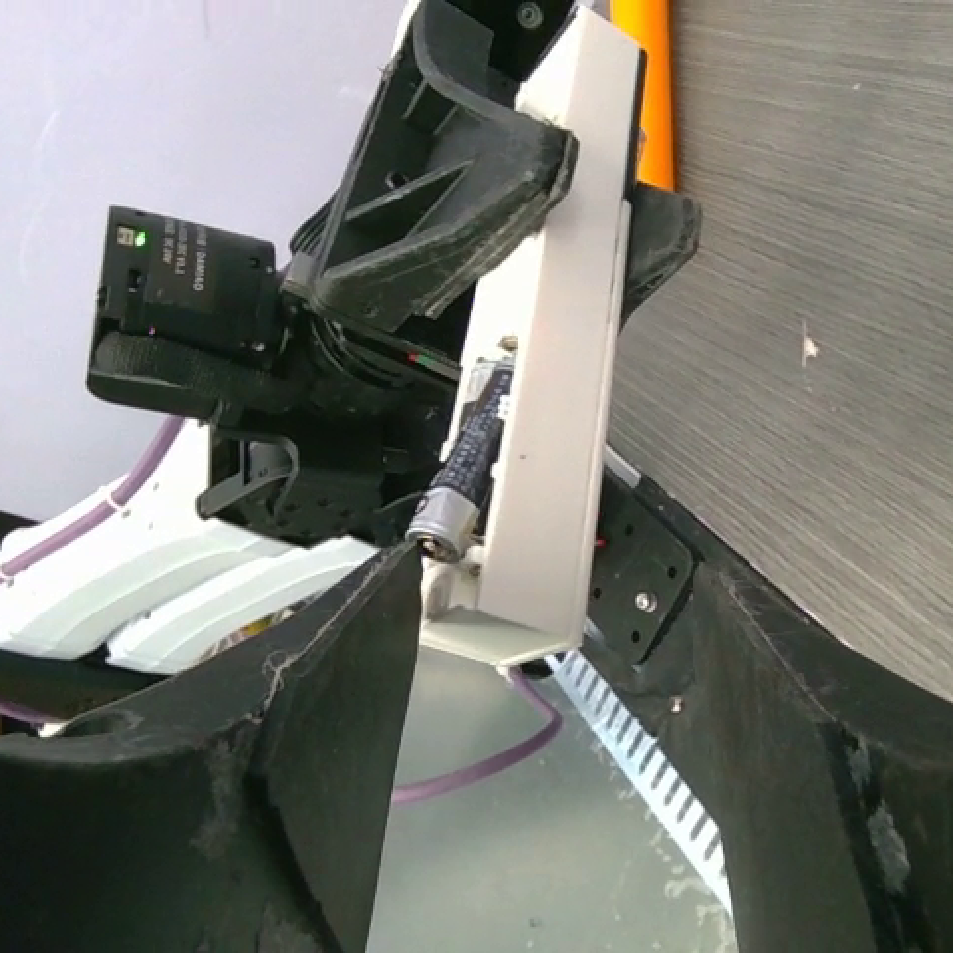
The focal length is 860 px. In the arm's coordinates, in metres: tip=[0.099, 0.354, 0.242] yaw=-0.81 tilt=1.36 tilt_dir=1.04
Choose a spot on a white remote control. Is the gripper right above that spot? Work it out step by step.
White remote control: at (558, 437)
Spot straight below the gripper: (553, 576)
Error right in the image ≈ 0.002 m
Error up in the image ≈ 0.026 m
Image right, in the arm's axes = (cos(yaw), sin(yaw)) = (cos(-0.81), sin(-0.81)) = (0.689, -0.724)
Image up, in the arm's axes = (-sin(yaw), cos(yaw)) = (0.724, 0.689)
Move = error right * image right + error up * image up = 0.002 * (0.689, -0.724) + 0.026 * (0.724, 0.689) = (0.020, 0.016) m
Target = tip + move = (0.099, 0.354) + (0.020, 0.016) = (0.119, 0.370) m
Length of the move = sqrt(0.020^2 + 0.016^2) = 0.026 m
Lined up (within 0.02 m)? 0.026 >= 0.02, so no
